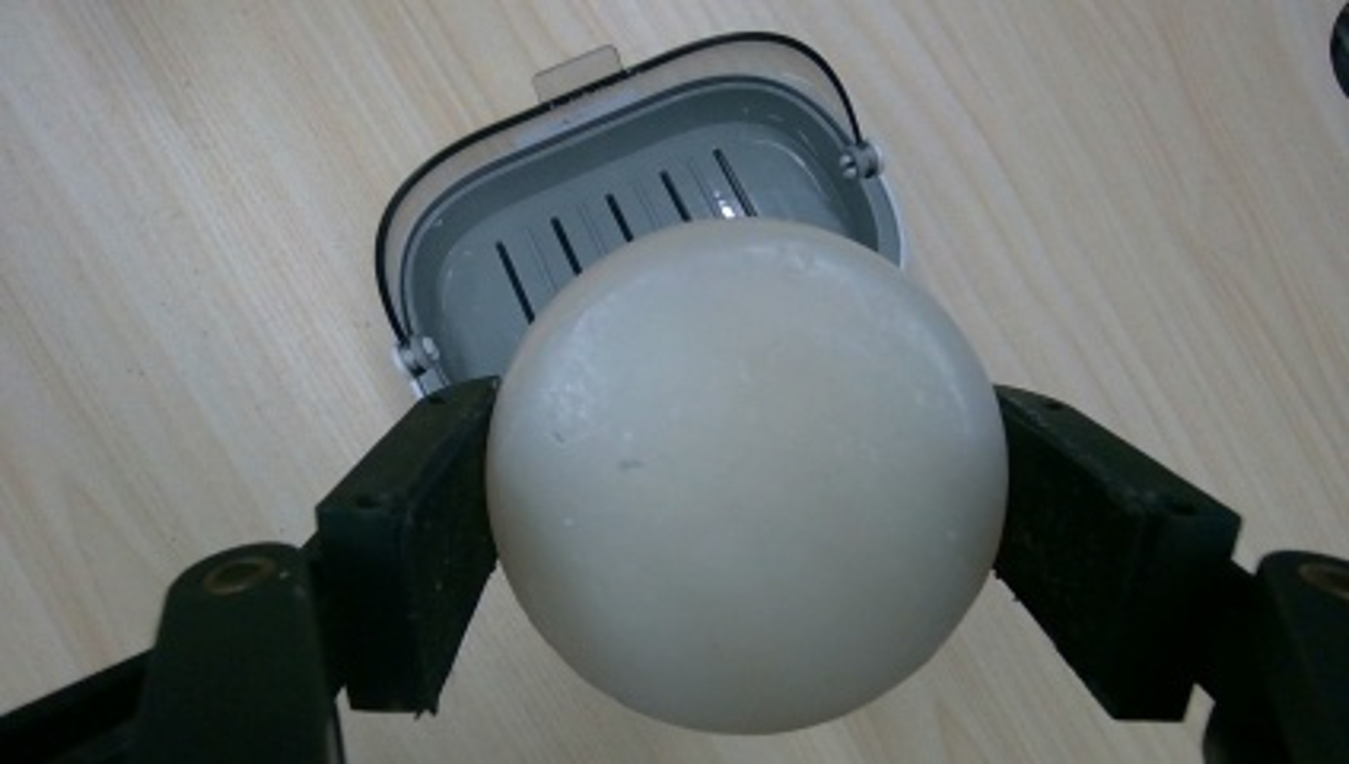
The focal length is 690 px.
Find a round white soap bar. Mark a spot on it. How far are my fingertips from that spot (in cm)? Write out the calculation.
Where the fingertips would meet: pixel (727, 434), depth ≈ 11.2 cm
Round white soap bar: pixel (746, 453), depth ≈ 7.7 cm
Ahead = object depth - fingertip depth = 7.7 - 11.2 = -3.5 cm
Right of the fingertips ≈ -0.1 cm
Down from the fingertips ≈ 0.0 cm
Distance = √(ahead² + right² + down²) = √((-3.5)² + (-0.1)² + 0.0²) = 3.5 cm
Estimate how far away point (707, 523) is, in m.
0.078
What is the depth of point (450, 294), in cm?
18.3
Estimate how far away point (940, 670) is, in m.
0.224
